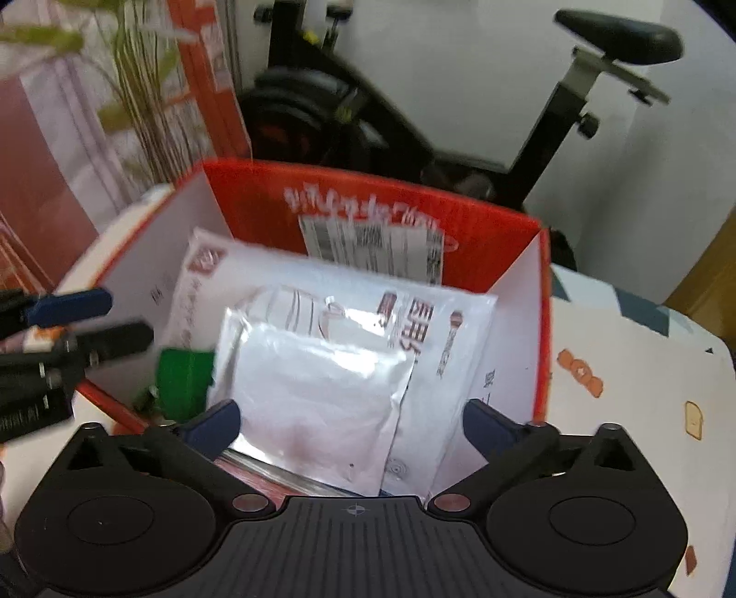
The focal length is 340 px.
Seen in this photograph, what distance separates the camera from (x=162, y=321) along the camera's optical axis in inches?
10.85

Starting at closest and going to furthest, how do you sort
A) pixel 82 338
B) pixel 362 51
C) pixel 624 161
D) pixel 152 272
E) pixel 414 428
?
pixel 82 338 < pixel 414 428 < pixel 152 272 < pixel 624 161 < pixel 362 51

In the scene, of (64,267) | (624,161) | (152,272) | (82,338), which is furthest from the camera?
(624,161)

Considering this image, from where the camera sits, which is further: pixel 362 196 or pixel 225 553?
pixel 362 196

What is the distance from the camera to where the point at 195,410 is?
0.224m

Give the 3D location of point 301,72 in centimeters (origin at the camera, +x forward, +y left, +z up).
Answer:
(60.0, 11.3, 54.3)

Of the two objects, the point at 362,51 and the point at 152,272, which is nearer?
the point at 152,272

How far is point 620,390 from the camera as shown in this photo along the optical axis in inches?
10.68

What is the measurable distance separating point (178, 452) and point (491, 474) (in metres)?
0.073

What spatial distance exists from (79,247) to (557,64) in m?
1.080

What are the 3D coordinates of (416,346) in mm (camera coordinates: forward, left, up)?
(225, -42, -16)

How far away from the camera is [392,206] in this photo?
256 mm

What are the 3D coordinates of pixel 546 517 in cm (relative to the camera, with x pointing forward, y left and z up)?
(4.7, -3.5, -3.5)

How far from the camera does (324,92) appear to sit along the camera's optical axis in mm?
614

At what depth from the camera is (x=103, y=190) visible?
0.404 meters

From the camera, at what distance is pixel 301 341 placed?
0.231 m

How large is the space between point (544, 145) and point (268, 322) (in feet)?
2.077

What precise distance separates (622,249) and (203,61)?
98.6 cm

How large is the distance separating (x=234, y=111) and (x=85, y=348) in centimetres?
66.3

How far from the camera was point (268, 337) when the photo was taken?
23.4 centimetres

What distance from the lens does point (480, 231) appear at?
9.55 inches

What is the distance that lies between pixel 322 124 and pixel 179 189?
0.535 metres

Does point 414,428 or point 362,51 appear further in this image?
point 362,51
